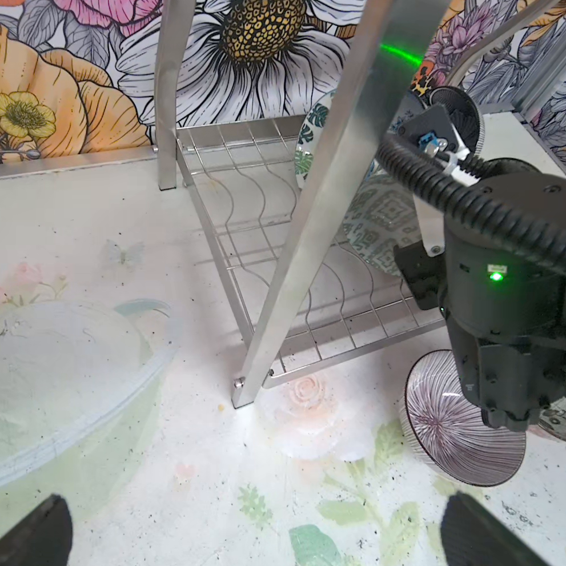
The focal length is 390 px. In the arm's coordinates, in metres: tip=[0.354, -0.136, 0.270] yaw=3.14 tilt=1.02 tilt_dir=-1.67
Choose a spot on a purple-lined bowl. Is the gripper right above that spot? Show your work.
Purple-lined bowl: at (455, 428)
Where the gripper would land: (206, 543)
Error right in the image ≈ 0.238 m
Error up in the image ≈ 0.090 m
Image right, in the arm's axes = (cos(yaw), sin(yaw)) = (cos(3.14), sin(3.14)) = (-1.000, 0.002)
Image up, in the arm's axes = (-sin(yaw), cos(yaw)) = (-0.002, -1.000)
Move = error right × image right + error up × image up = 0.238 × (-1.000, 0.002) + 0.090 × (-0.002, -1.000) = (-0.238, -0.090) m
Target = tip + move = (0.354, -0.136) + (-0.238, -0.090) = (0.116, -0.226) m
Distance to move = √((-0.238)² + (-0.090)²) = 0.254 m
Lined up (within 0.02 m)? 0.254 ≥ 0.02, so no
